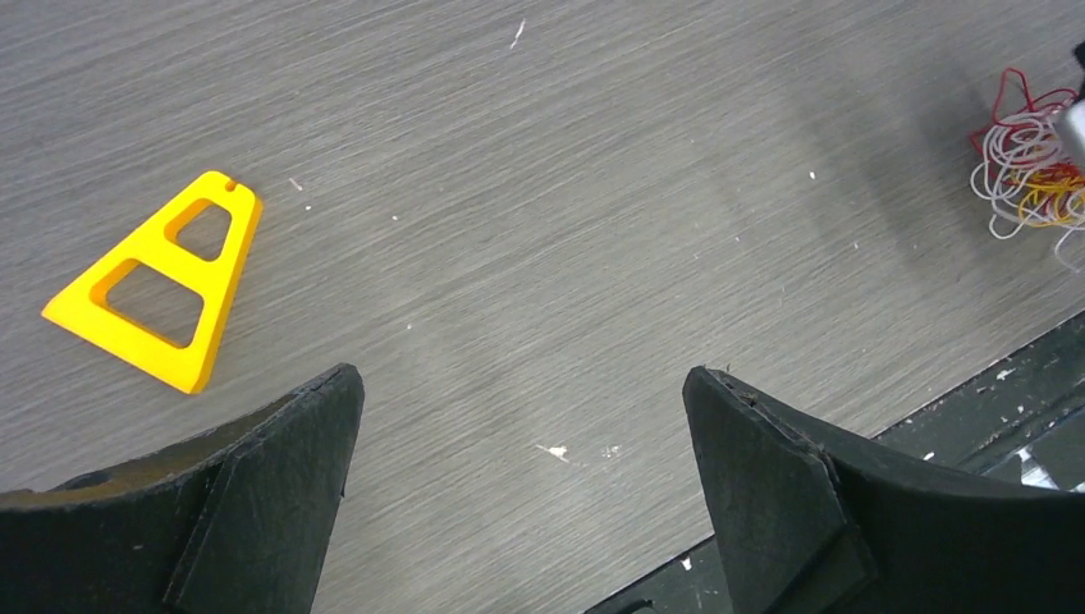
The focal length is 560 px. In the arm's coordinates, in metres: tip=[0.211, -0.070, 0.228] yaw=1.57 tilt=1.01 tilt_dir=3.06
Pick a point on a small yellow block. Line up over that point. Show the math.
Small yellow block: pixel (81, 312)
Spot straight below the gripper: (495, 381)
Offset right in the image ≈ -0.245 m
Offset up in the image ≈ 0.039 m
Image right, in the arm's axes = (cos(yaw), sin(yaw)) = (cos(1.57), sin(1.57)) = (0.001, 1.000)
Image up, in the arm's axes = (-sin(yaw), cos(yaw)) = (-1.000, 0.001)
Move = offset right × image right + offset up × image up = -0.245 × (0.001, 1.000) + 0.039 × (-1.000, 0.001) = (-0.039, -0.245) m
New position = tip + move = (0.211, -0.070) + (-0.039, -0.245) = (0.172, -0.315) m
Distance to move = √((-0.039)² + (-0.245)²) = 0.248 m
Lined up before moving (within 0.02 m)? 0.248 ≥ 0.02, so no
